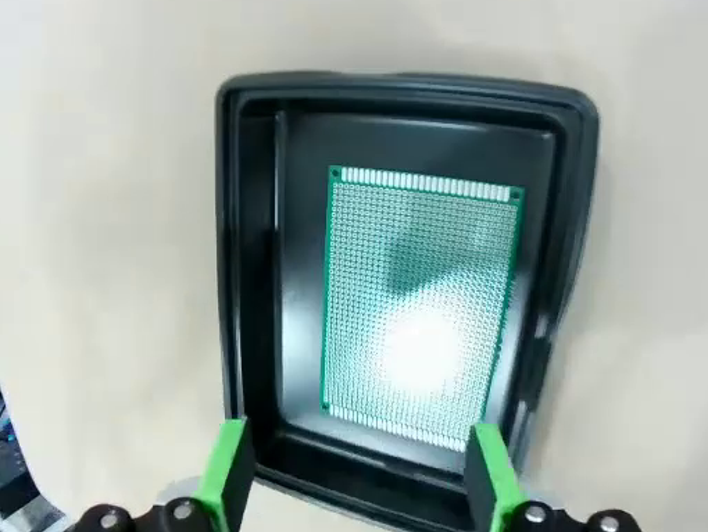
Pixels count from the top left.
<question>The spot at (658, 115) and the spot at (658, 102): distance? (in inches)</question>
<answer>0.2</answer>
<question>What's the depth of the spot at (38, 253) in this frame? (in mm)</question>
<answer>316</answer>
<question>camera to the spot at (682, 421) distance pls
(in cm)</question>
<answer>17.1</answer>
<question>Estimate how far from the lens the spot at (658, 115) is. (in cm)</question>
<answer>15.0</answer>
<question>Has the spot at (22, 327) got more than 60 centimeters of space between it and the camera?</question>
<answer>No</answer>
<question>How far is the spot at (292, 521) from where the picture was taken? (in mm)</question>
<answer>276</answer>
